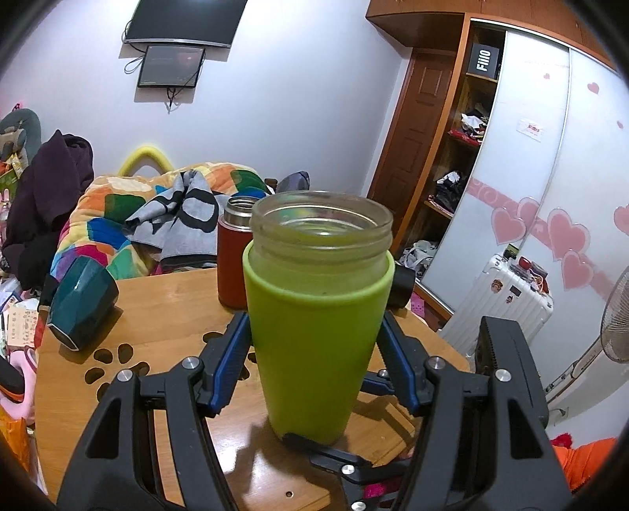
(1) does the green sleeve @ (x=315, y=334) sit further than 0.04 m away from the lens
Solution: Yes.
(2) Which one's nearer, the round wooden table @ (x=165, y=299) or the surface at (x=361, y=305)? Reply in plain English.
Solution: It's the surface at (x=361, y=305).
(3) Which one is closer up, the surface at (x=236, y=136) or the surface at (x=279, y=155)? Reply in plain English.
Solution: The surface at (x=236, y=136) is nearer.
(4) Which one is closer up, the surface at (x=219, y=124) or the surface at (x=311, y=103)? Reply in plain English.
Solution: Looks like the surface at (x=219, y=124).
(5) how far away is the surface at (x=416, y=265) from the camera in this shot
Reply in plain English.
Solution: About 1.60 m from the camera.
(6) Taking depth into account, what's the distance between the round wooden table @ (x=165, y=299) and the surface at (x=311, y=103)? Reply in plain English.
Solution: It's about 1.98 m.
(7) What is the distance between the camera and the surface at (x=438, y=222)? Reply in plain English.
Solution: The camera is 1.68 m from the surface at (x=438, y=222).
